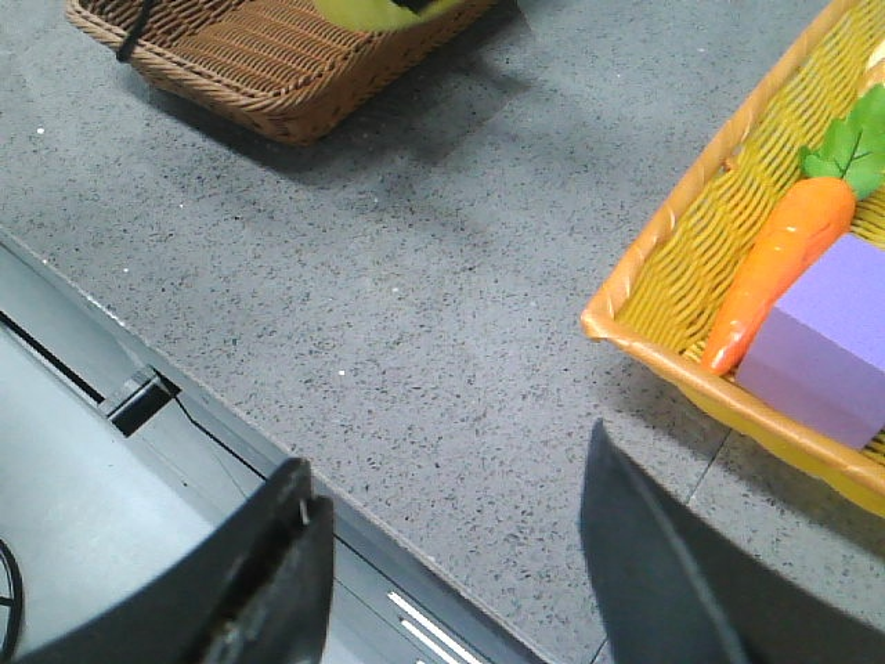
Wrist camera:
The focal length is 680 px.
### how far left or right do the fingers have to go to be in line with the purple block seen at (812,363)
Right: 15cm.

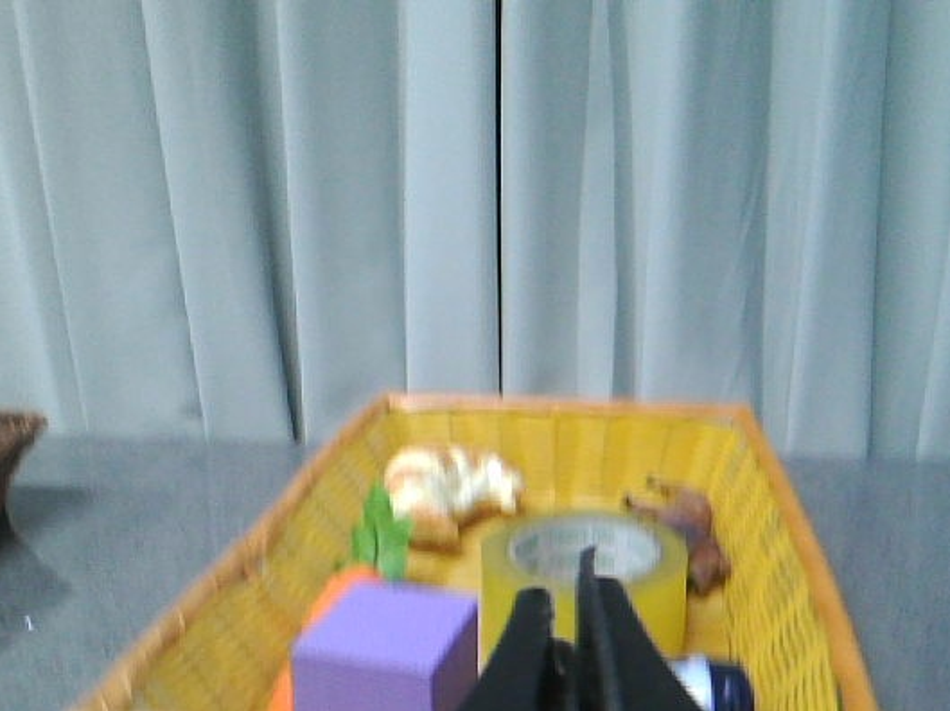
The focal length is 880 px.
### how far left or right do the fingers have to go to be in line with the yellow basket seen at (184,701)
Left: 15cm.

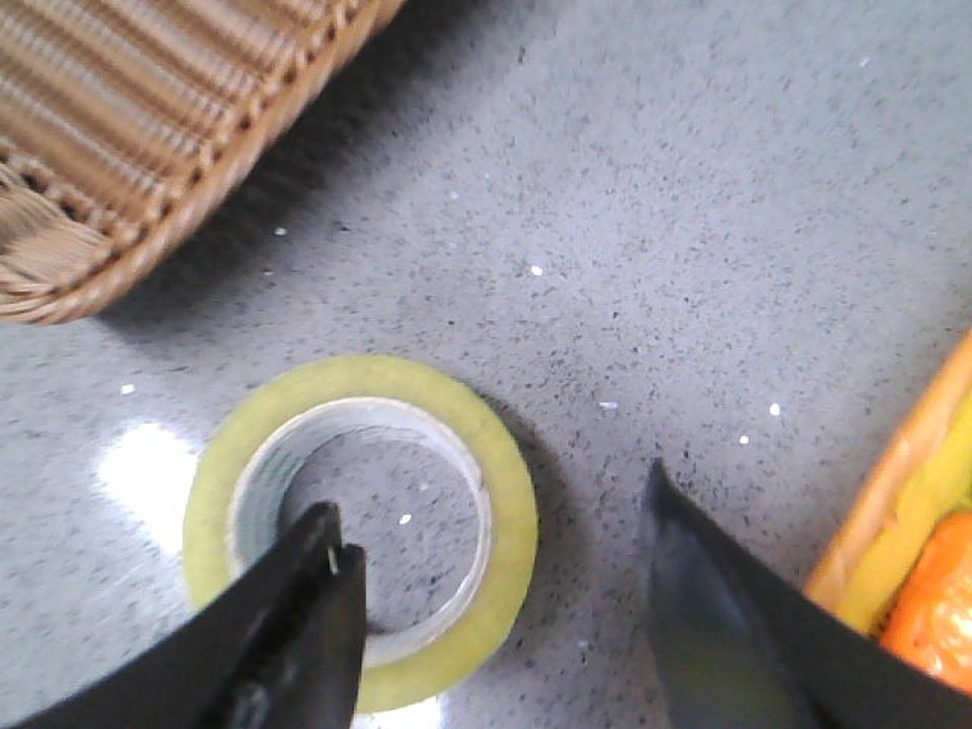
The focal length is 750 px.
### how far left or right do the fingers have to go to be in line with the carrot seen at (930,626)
Right: 14cm.

